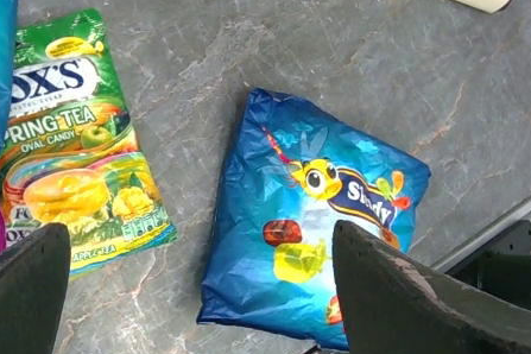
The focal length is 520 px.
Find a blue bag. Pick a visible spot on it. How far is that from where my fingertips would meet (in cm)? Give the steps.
Where the fingertips would meet: pixel (198, 234), depth ≈ 14.9 cm
Blue bag: pixel (314, 175), depth ≈ 39.9 cm
Forward = object depth - fingertip depth = 39.9 - 14.9 = 25.0 cm
Right of the fingertips ≈ 8.6 cm
Down from the fingertips ≈ -1.5 cm
Total distance = sqrt(forward^2 + right^2 + down^2) = sqrt(25.0^2 + 8.6^2 + (-1.5)^2) = 26.5 cm
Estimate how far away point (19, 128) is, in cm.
31.1
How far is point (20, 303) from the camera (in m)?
0.11
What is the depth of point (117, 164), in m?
0.34
